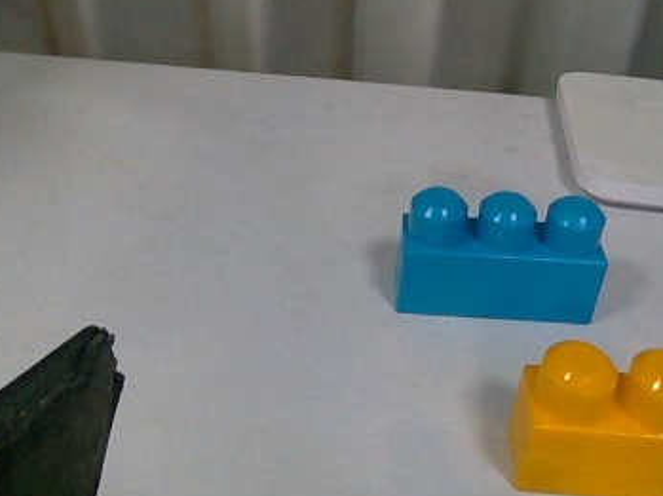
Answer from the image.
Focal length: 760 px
Prompt: What distance lies between the blue brick and the tips of the gripper? Roughly is fine. Answer in a sentence.
Response: The Euclidean distance from the gripper fingertips to the blue brick is 0.26 m.

Prompt: fingers -> the yellow block: lateral, vertical, depth? Roughly is fine. Answer in a sentence.
Response: The fingertips will meet the yellow block after a gripper-frame move of 0.08 m right, 0.13 m down and 0.11 m forward.

